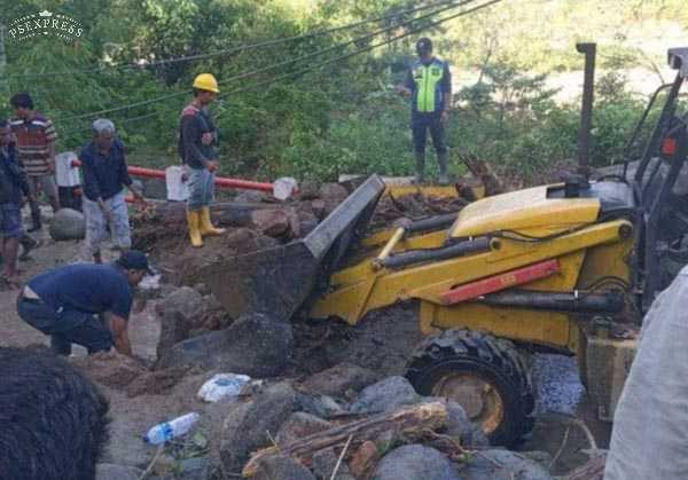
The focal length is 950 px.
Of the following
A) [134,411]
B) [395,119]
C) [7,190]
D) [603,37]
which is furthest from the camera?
[603,37]

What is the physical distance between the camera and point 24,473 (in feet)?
5.34

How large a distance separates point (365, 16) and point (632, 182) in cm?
1226

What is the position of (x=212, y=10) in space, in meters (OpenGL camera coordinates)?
(-2.45, 4.27, -17.69)

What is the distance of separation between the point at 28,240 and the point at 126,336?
3881 millimetres

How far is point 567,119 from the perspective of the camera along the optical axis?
13.7 metres

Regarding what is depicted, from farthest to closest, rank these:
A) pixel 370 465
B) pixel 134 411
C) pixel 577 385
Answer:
pixel 577 385 → pixel 134 411 → pixel 370 465

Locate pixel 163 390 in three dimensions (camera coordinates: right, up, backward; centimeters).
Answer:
(-113, -94, -592)

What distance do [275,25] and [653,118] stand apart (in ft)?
23.5

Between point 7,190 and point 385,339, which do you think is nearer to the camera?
point 385,339

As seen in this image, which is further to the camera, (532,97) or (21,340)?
(532,97)

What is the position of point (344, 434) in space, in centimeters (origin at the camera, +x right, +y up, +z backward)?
(0, -95, -464)

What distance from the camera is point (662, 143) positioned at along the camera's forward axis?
18.8 ft

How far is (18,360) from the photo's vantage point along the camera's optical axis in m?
1.93

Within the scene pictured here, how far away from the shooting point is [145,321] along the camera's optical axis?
8211 millimetres

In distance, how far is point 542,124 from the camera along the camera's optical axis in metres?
14.0

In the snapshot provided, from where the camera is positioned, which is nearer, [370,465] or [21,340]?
[370,465]

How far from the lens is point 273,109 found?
1530cm

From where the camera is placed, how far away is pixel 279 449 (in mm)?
4633

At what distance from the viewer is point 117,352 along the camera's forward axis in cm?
645

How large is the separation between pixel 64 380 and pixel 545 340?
456 cm

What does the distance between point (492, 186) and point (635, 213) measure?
357 centimetres

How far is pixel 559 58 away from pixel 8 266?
12.7 m
